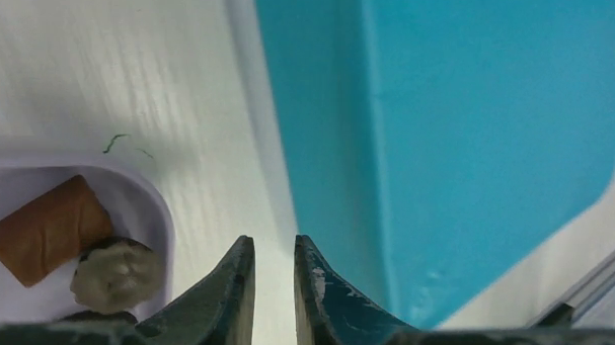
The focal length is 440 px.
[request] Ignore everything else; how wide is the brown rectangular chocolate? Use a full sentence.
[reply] The brown rectangular chocolate has a width of 2 cm.
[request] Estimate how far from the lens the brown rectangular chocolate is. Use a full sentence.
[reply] The picture puts the brown rectangular chocolate at a depth of 13 cm.
